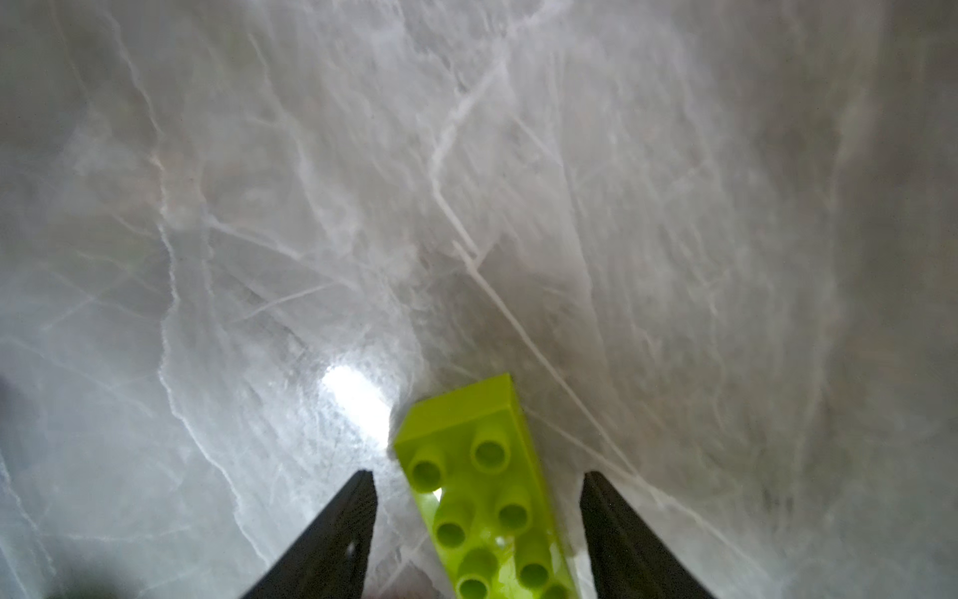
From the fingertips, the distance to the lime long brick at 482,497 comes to 1.3 centimeters.
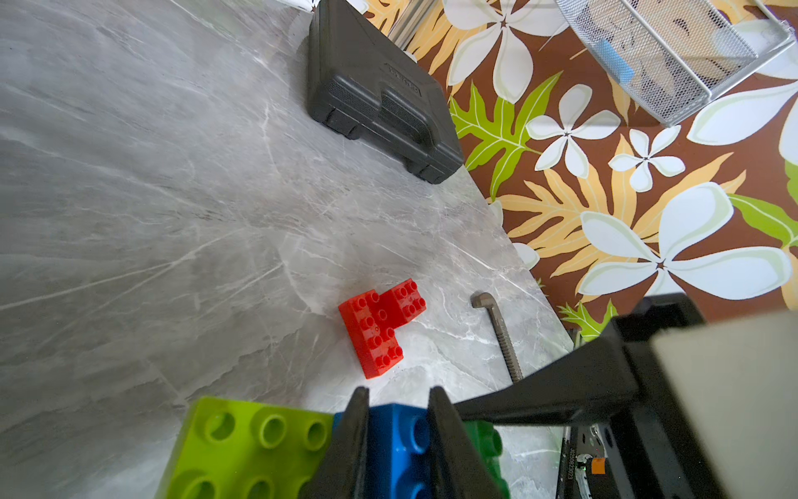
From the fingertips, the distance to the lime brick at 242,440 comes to 4.7 centimeters.
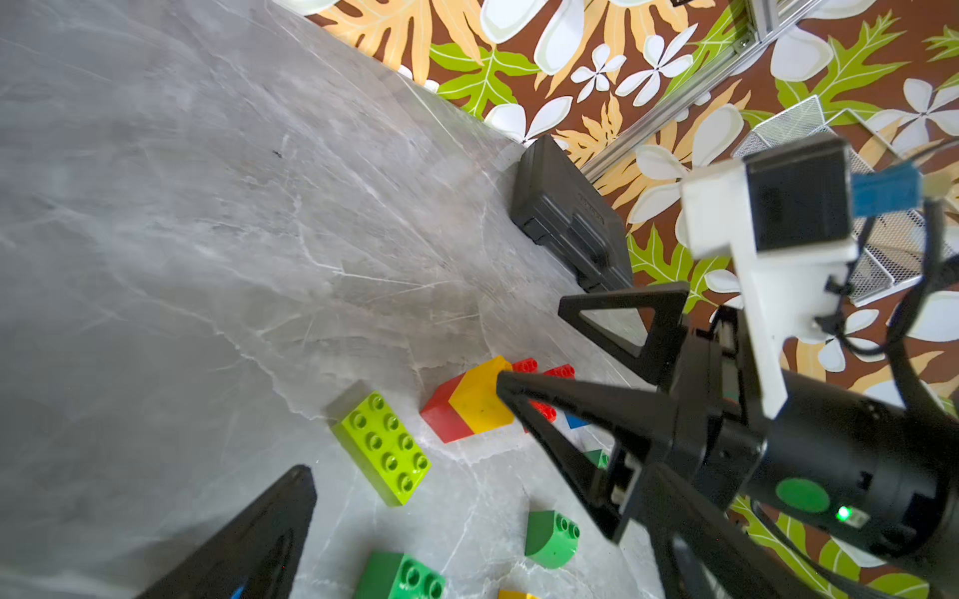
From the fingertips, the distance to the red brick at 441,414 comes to 16.4 centimeters.
